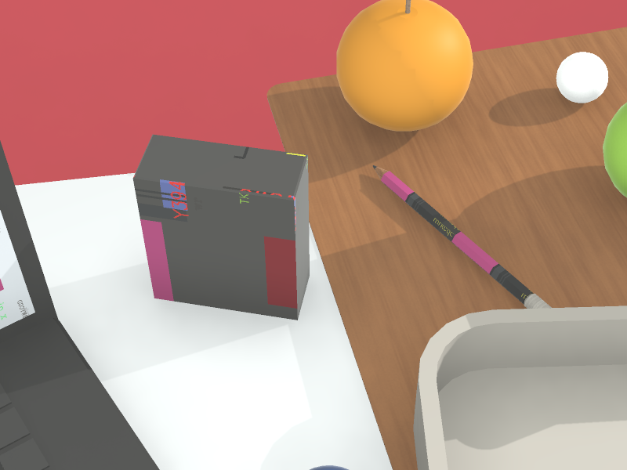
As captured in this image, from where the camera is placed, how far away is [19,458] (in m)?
0.455

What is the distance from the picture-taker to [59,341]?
0.498m

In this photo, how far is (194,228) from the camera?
0.486 m

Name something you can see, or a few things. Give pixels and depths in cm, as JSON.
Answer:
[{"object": "pencil", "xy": [462, 241], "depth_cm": 54.3}]

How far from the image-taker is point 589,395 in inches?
19.10

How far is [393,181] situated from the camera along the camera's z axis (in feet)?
1.876

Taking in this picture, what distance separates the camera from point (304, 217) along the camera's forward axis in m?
0.495

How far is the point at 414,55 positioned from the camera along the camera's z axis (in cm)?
55.9

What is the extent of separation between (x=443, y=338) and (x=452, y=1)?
0.550m

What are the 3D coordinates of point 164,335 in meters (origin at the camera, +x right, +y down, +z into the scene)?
(-0.070, 0.047, 0.515)

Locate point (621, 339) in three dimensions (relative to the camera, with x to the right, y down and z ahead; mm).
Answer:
(135, 46, 483)

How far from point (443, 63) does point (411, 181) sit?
64mm

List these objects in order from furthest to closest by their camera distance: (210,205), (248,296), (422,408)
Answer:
1. (248,296)
2. (210,205)
3. (422,408)

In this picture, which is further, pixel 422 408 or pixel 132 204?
pixel 132 204

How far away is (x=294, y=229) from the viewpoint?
0.473 m

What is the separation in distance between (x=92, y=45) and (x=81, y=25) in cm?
2.2

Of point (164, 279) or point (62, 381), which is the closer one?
point (62, 381)

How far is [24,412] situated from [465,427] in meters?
0.190
